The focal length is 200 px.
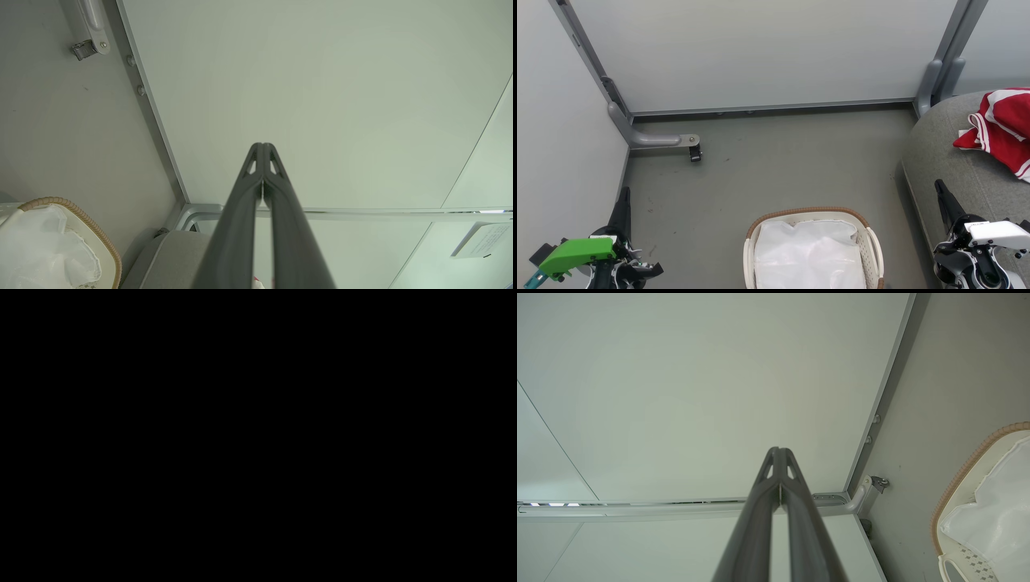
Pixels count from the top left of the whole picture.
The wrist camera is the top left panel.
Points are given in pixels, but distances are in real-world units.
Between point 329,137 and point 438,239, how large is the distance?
30.05 inches

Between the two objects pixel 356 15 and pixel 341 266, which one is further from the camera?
pixel 341 266

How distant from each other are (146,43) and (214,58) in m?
0.19

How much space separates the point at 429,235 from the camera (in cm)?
81.9

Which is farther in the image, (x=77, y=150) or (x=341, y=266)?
(x=341, y=266)

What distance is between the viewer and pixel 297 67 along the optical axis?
1.724 ft

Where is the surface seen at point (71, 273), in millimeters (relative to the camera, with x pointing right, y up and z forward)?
(-365, -268, 364)

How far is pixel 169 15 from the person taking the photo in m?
0.48

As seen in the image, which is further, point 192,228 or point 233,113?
point 192,228

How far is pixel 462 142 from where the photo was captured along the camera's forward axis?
1.890 ft

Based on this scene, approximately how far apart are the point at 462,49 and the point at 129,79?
0.91 meters

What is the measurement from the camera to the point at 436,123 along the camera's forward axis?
0.55 m

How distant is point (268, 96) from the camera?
0.58 metres

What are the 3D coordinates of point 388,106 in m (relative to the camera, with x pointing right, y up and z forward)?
(0.375, 0.092, 0.543)

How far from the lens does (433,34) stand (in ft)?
1.42

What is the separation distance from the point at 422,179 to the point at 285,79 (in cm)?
60.3

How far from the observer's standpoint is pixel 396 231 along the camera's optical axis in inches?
32.41

